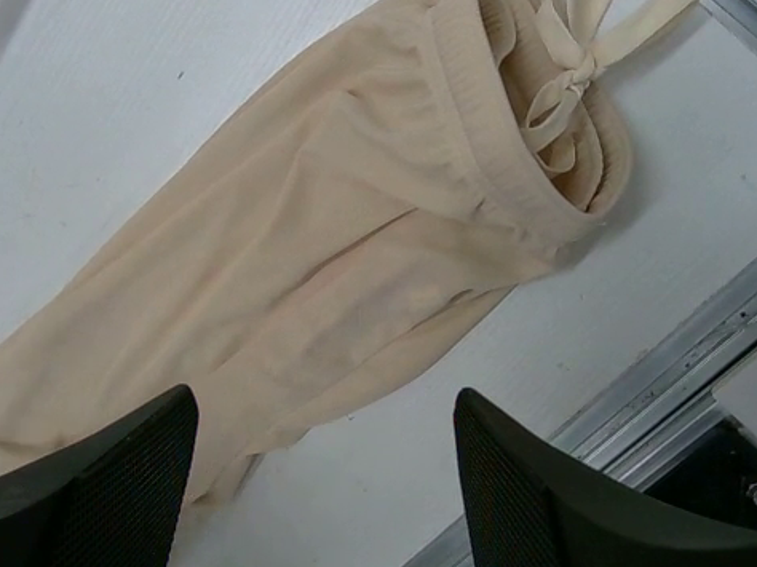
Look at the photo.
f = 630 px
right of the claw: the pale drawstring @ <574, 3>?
Yes.
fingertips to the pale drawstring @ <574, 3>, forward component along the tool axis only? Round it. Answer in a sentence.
The approach depth from the fingertips to the pale drawstring @ <574, 3> is about 23 centimetres.
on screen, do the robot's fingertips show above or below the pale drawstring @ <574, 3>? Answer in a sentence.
The robot's fingertips appear below the pale drawstring @ <574, 3> in the image.
